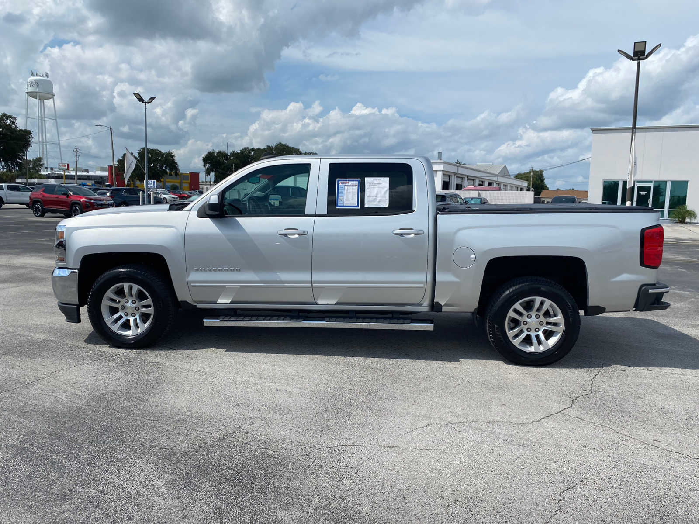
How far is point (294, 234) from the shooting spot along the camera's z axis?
512 cm

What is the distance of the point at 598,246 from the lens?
4863 millimetres

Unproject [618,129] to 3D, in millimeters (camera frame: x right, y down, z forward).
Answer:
(15520, -7653, 30703)

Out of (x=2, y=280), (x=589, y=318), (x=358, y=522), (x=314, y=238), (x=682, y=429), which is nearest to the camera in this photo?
(x=358, y=522)

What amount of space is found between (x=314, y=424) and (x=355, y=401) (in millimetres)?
516

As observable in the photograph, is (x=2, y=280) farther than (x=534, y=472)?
Yes

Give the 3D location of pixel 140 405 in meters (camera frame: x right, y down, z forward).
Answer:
(-1.60, 1.10, 4.09)

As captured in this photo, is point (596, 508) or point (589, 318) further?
point (589, 318)

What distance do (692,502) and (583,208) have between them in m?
2.71

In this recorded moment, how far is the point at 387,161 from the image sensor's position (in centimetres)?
522

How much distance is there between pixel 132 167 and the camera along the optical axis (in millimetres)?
22234

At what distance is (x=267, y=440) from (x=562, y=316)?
2.96 metres

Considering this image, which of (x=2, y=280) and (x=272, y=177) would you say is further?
(x=2, y=280)

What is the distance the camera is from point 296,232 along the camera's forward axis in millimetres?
5121

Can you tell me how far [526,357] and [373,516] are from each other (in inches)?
110

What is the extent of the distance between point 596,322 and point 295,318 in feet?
13.8

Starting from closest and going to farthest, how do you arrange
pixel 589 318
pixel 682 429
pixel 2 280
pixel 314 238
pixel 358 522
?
pixel 358 522 → pixel 682 429 → pixel 314 238 → pixel 589 318 → pixel 2 280

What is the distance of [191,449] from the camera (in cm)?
341

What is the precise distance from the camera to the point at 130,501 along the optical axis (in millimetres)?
2848

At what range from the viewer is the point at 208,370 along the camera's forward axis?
192 inches

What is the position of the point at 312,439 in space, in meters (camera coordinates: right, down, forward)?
(-0.25, 1.19, 3.57)

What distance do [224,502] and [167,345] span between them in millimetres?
3080

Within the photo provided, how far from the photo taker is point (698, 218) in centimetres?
3058
